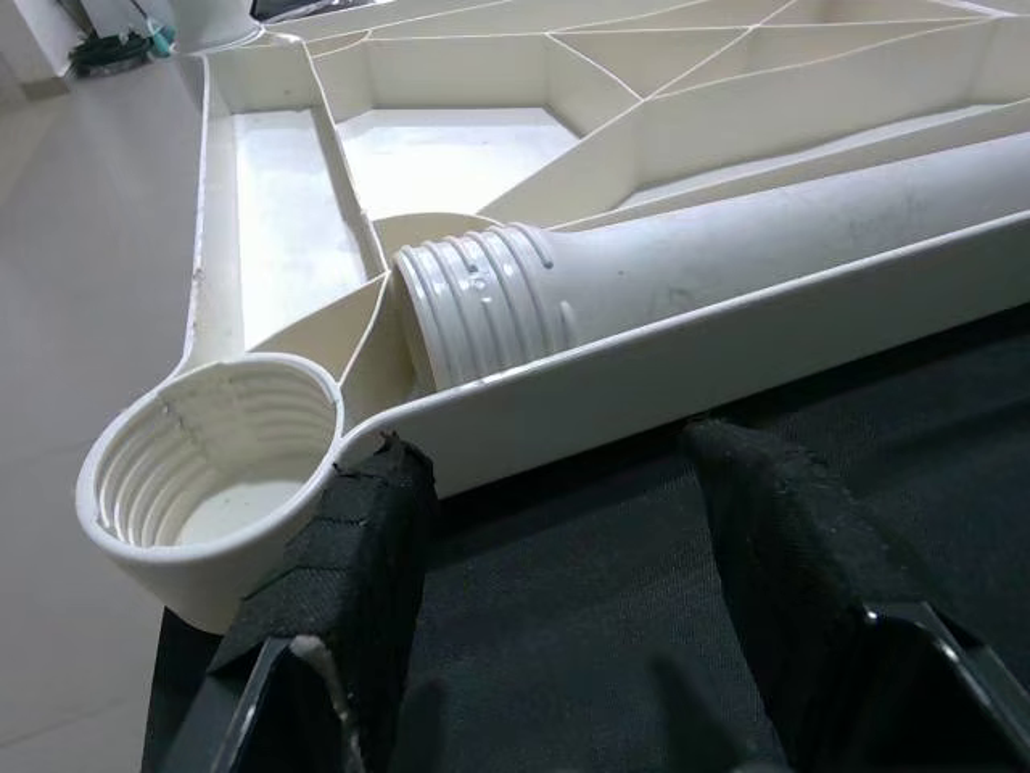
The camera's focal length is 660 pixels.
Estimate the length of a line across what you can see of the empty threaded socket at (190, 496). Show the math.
Real span ≈ 5.7 cm
Opposite edges: (130, 574), (298, 358)
Span in pixels = sqrt((298 - 130)^2 + (574 - 358)^2) = 274 px
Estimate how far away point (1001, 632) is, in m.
0.133
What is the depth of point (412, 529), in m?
0.089
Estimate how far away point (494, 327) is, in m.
0.153
